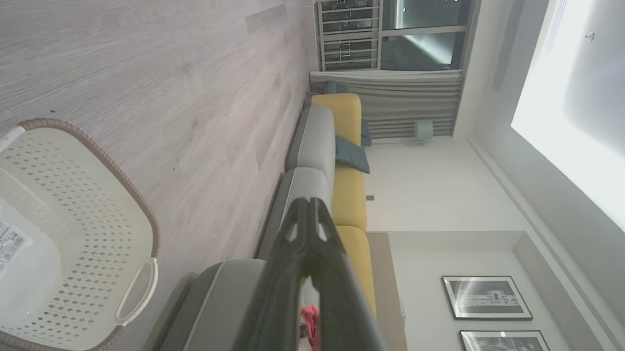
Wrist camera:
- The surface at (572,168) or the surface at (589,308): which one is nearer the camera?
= surface at (589,308)
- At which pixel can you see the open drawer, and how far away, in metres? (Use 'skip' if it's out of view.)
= skip
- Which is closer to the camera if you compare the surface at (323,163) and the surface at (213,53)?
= surface at (213,53)
